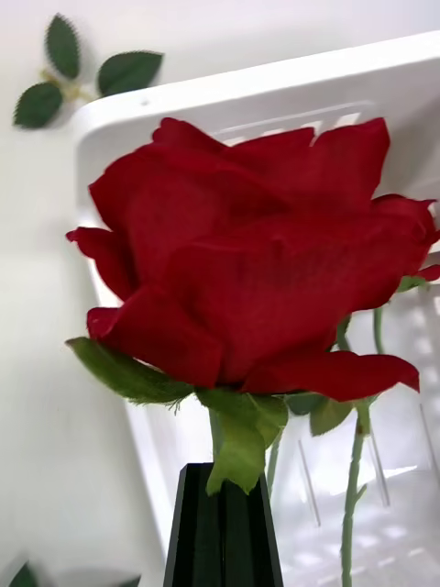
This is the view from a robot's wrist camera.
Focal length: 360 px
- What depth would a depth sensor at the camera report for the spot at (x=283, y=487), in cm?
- About 29 cm.
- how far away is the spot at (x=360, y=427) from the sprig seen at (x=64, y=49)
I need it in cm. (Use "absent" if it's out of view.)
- About 38 cm.
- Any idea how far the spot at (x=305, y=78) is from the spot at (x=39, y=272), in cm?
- About 23 cm.
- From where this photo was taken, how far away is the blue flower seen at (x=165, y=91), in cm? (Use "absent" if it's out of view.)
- absent
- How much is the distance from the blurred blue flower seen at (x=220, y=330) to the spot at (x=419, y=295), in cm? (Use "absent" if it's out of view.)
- absent
